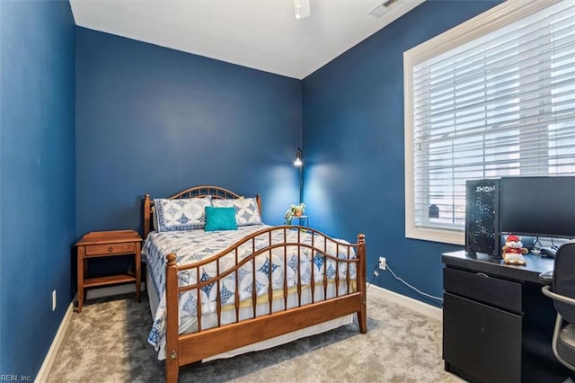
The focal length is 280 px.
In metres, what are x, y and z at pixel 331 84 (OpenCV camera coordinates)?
(0.61, -1.48, 3.91)

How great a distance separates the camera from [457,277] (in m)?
1.72

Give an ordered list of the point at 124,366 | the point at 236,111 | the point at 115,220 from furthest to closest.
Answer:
1. the point at 236,111
2. the point at 115,220
3. the point at 124,366

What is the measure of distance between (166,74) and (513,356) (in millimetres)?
4136

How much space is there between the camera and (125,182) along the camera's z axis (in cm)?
336

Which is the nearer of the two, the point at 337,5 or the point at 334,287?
the point at 334,287

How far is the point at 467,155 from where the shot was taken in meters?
2.42

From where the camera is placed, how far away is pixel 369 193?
331 centimetres

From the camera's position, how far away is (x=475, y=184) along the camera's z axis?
176cm

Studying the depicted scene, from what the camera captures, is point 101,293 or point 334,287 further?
point 101,293

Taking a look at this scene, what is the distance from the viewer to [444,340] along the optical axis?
1.78 m

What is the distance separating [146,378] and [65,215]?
5.60 ft

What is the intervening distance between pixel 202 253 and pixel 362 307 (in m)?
1.33

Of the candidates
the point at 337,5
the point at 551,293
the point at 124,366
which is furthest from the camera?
the point at 337,5

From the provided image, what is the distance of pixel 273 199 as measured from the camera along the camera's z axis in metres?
4.32

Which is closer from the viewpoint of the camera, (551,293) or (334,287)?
(551,293)

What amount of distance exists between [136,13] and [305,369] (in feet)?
11.6

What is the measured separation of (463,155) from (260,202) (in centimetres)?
261

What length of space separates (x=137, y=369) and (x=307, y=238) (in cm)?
147

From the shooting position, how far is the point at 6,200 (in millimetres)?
1250

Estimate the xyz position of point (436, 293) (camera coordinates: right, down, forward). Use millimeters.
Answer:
(1339, 918, 2559)

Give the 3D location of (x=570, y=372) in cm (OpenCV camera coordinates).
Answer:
(159, 101, 159)

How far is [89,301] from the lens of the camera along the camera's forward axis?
2971 millimetres
